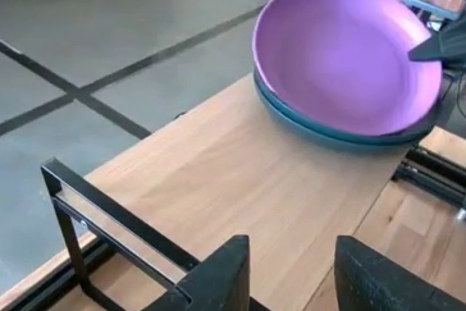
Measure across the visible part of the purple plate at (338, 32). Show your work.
True size ≈ 20.0 cm
Edge pixels: (261, 11), (434, 98)
Size in the image = √((434 - 261)² + (98 - 11)²) = 194 px
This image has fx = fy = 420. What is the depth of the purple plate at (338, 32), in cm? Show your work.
Depth = focal length · true size / size in the image = 420 · 20.0 / 194 = 43.3 cm
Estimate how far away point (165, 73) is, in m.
2.365
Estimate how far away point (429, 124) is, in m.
0.396
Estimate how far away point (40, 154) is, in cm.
175.3
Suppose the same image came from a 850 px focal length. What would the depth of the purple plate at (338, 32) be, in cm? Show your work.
Depth = focal length · true size / size in the image = 850 · 20.0 / 194 = 87.6 cm
